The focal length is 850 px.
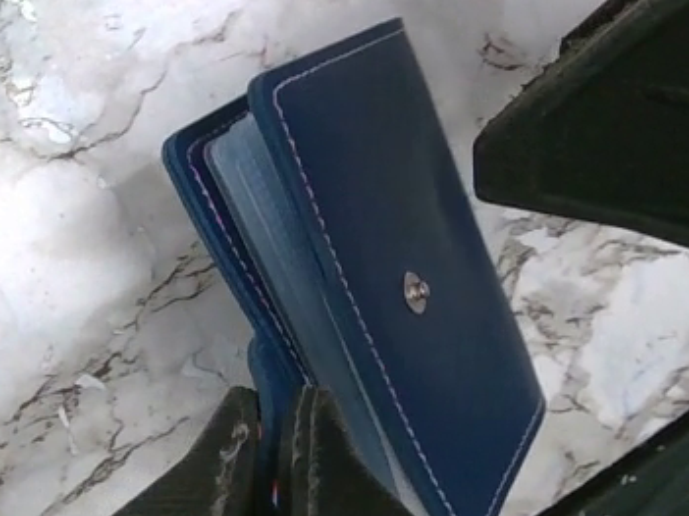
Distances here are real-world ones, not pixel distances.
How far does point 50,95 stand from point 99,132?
0.013m

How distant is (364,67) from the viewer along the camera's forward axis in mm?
179

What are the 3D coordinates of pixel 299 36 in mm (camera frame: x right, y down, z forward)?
(-11, -53, 205)

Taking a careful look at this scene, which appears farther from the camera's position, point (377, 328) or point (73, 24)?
point (73, 24)

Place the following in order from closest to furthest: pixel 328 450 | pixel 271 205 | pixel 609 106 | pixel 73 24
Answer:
1. pixel 328 450
2. pixel 609 106
3. pixel 271 205
4. pixel 73 24

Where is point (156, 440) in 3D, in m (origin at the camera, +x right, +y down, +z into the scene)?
(-0.045, 0.044, 0.201)

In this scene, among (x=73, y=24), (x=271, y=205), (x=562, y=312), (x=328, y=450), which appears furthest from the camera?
(x=562, y=312)

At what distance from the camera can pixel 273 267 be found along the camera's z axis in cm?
15.6

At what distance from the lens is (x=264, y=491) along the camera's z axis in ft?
0.311

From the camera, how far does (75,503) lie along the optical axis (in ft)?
0.640

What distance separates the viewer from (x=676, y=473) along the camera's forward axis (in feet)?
0.864

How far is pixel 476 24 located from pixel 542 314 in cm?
8.0

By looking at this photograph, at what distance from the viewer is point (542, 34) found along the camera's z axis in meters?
0.230

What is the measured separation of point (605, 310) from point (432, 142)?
0.275 ft

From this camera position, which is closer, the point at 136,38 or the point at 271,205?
the point at 271,205

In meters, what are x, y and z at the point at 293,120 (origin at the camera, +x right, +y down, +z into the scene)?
(-0.009, -0.024, 0.152)

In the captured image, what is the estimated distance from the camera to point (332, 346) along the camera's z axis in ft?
0.523

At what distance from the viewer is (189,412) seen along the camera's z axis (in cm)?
20.4

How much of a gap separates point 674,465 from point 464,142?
125 mm

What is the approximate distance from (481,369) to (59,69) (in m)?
0.114

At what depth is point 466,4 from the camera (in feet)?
0.724

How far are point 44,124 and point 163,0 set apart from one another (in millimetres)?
39

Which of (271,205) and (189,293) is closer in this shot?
(271,205)
